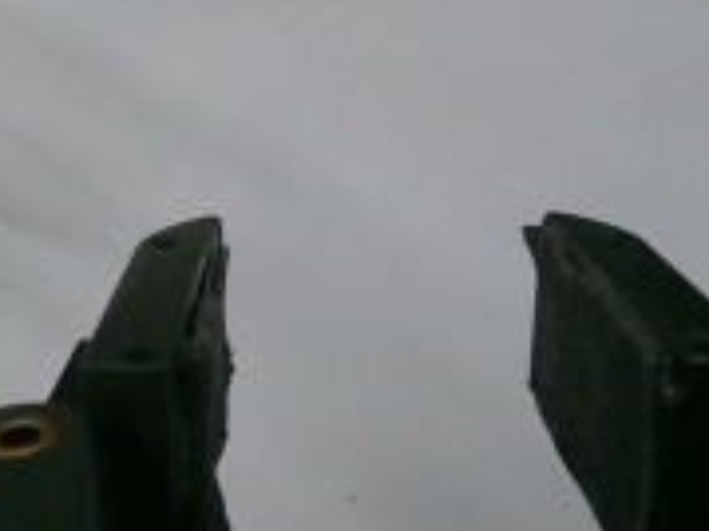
> For this image, determine the depth of point column 394, row 414. I need it in cm.
21
> So how far away from us is point column 378, row 208 in this picture (cm)?
25
> What depth would a depth sensor at the camera report for point column 295, row 263 (cm)?
24
> Who's farther from the camera here, point column 655, row 449 or point column 219, row 17?
point column 219, row 17
> From where the camera stands, is point column 291, row 501 or point column 152, row 45 closer?
point column 291, row 501
